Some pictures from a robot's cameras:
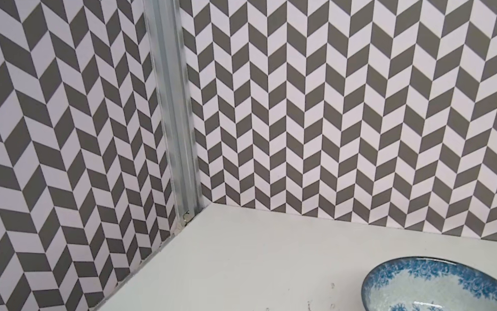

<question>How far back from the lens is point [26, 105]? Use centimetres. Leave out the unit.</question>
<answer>33.1</answer>
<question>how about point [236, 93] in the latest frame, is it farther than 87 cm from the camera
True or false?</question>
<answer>False</answer>
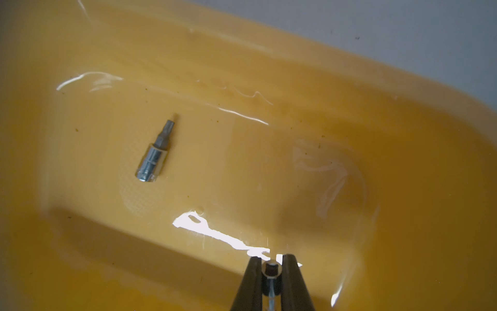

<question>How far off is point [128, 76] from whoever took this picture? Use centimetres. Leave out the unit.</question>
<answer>11.2</answer>
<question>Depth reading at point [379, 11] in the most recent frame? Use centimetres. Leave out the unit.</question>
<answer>10.4</answer>
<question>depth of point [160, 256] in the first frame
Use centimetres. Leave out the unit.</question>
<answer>40.2</answer>
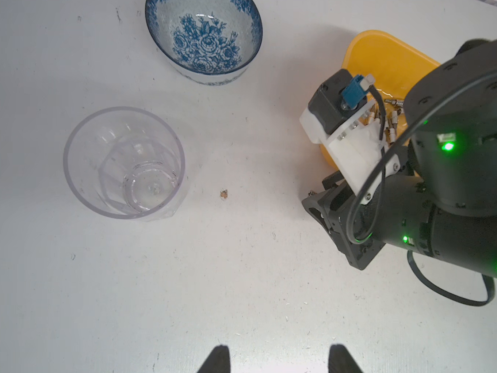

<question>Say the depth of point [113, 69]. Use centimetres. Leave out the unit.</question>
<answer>30.0</answer>
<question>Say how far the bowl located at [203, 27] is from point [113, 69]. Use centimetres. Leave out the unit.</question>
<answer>11.6</answer>
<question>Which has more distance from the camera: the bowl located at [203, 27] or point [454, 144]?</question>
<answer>bowl located at [203, 27]</answer>
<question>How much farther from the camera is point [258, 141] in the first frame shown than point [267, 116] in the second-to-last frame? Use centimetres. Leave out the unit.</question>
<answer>40.7</answer>
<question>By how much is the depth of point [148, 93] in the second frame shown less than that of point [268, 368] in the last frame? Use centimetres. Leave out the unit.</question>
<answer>15.3</answer>
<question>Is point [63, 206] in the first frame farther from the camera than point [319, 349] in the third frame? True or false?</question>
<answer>True</answer>
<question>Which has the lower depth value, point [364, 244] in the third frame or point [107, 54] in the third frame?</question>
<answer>point [364, 244] in the third frame</answer>
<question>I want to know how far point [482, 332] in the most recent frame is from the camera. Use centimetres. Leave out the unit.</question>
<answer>33.0</answer>
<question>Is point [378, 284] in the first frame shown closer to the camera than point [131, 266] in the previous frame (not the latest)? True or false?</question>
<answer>False</answer>
